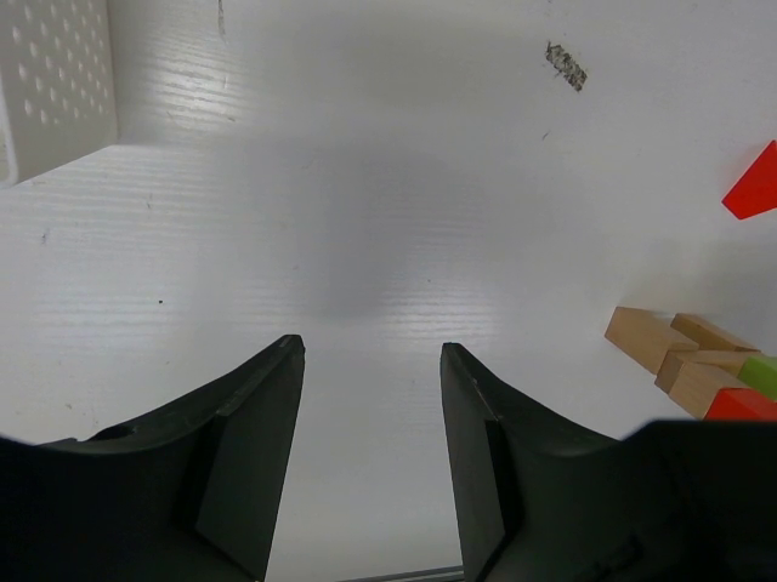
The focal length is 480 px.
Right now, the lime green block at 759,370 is 26.4 centimeters from the gripper tips.
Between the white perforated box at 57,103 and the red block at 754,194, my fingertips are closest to the white perforated box.
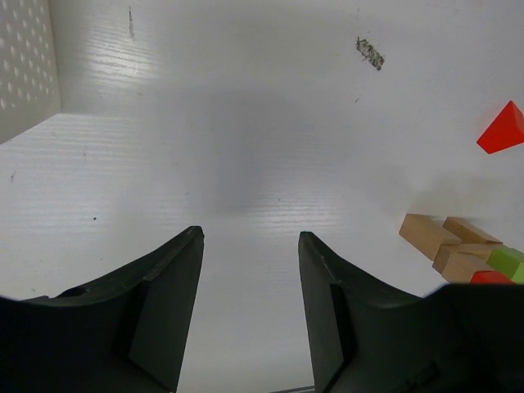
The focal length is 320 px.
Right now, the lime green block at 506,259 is 25.8 centimeters from the gripper tips.
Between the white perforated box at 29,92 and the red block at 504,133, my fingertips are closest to the white perforated box.
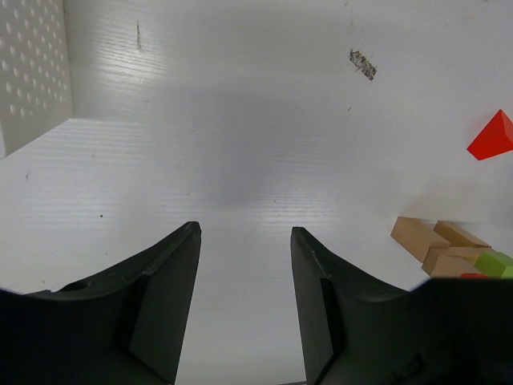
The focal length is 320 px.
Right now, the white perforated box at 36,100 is 12.9 centimeters from the gripper tips.
